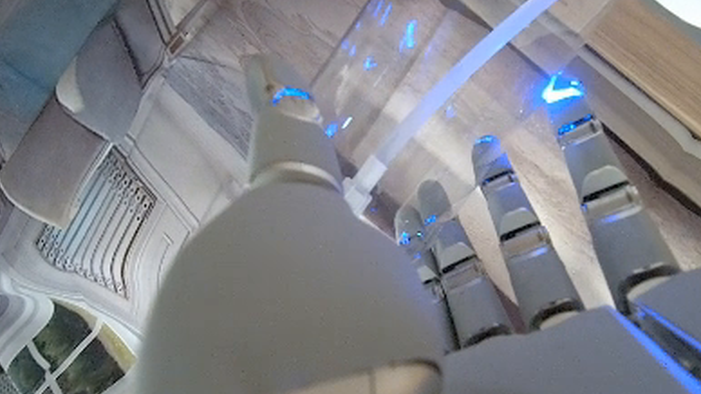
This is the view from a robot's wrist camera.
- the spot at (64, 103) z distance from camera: 60.4 cm.
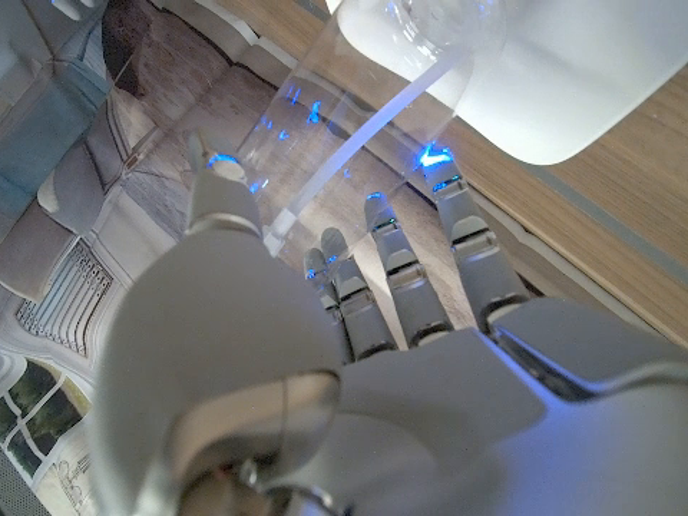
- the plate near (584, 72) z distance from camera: 16.4 cm.
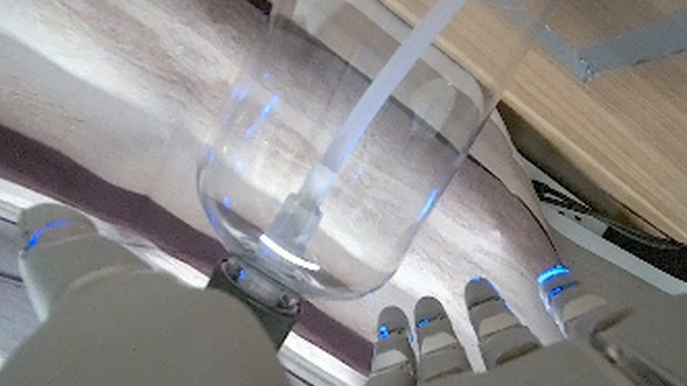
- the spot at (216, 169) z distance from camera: 13.2 cm.
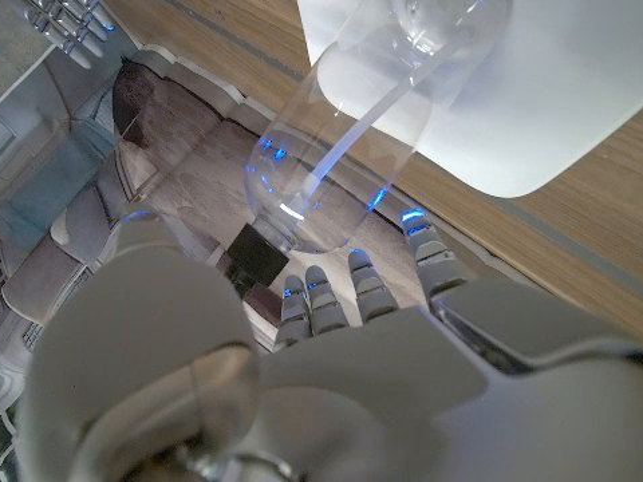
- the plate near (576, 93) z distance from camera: 17.2 cm.
